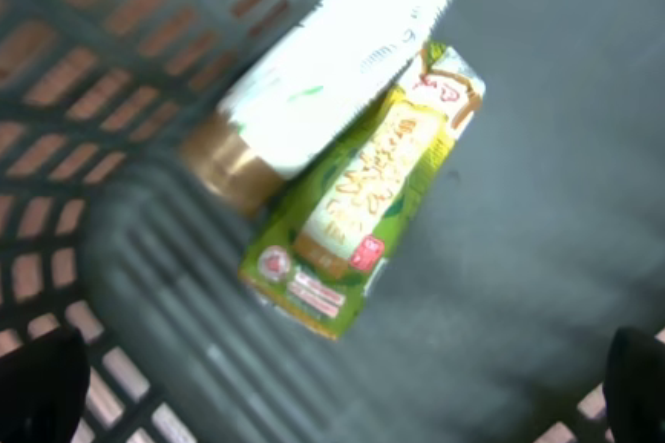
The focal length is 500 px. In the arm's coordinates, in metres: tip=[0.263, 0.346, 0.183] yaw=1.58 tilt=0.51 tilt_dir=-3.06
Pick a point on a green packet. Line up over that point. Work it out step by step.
Green packet: pixel (321, 253)
Spot straight below the gripper: (345, 274)
Gap right in the picture ≈ -0.010 m
Gap up in the picture ≈ 0.008 m
Picture right, in the arm's axes = (cos(yaw), sin(yaw)) = (cos(1.58), sin(1.58)) = (-0.009, 1.000)
Picture up, in the arm's axes = (-sin(yaw), cos(yaw)) = (-1.000, -0.009)
Move = gap right × picture right + gap up × picture up = -0.010 × (-0.009, 1.000) + 0.008 × (-1.000, -0.009) = (-0.008, -0.010) m
Goal = tip + move = (0.263, 0.346) + (-0.008, -0.010) = (0.255, 0.336) m
Length of the move = √((-0.008)² + (-0.010)²) = 0.013 m
Lined up already (within 0.02 m)? 0.013 < 0.02, so yes
